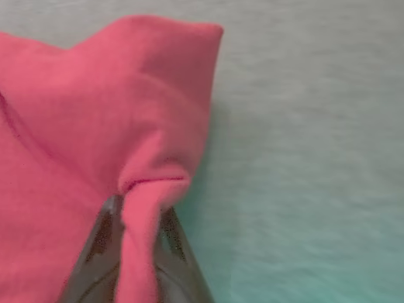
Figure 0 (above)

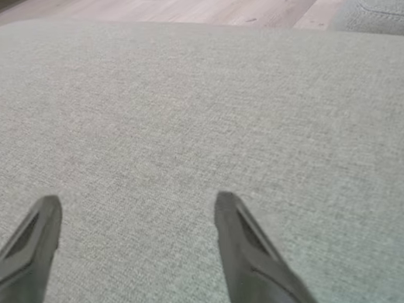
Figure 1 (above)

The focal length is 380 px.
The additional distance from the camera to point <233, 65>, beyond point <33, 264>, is 7.7 inches.
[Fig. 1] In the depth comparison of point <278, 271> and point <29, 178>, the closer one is point <278, 271>.
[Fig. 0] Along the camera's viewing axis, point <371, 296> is 3.4 inches out.
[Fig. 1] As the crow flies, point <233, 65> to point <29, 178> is 6.1 inches.
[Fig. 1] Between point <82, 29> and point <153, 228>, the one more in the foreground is point <153, 228>.
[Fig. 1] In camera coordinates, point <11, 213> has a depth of 6.9 inches.
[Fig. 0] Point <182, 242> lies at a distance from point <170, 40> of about 2.0 inches.
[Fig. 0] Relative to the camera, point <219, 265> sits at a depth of 3.6 inches.
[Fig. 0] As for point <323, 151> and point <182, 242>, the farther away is point <323, 151>.
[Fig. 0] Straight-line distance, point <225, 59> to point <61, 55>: 2.2 inches.
